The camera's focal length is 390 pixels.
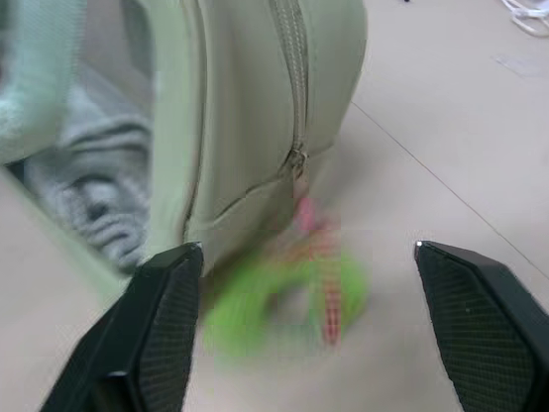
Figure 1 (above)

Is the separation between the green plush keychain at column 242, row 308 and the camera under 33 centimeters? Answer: yes
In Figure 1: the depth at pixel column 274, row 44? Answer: 12 centimeters
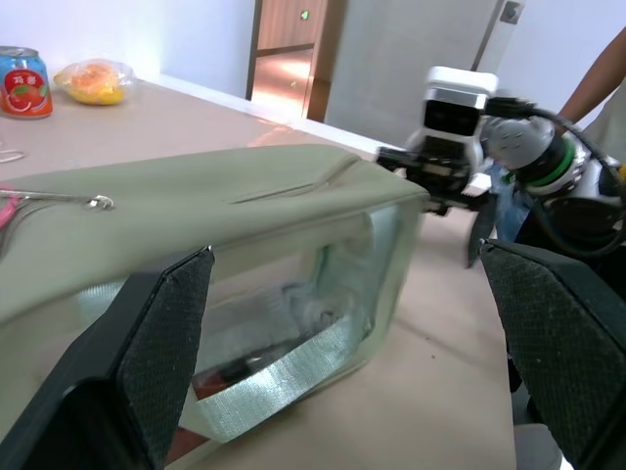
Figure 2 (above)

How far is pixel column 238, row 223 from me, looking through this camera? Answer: 16 centimeters
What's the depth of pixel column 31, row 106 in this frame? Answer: 55 centimeters
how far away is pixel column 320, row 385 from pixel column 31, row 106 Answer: 58 centimeters
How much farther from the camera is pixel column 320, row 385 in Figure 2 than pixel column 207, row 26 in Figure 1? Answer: 16 centimeters
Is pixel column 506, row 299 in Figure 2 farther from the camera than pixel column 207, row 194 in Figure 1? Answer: no
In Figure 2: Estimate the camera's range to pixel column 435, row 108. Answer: 30 centimeters
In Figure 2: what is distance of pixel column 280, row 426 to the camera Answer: 23 centimeters
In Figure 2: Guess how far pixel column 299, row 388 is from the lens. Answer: 23 centimeters
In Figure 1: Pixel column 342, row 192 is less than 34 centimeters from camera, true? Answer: yes
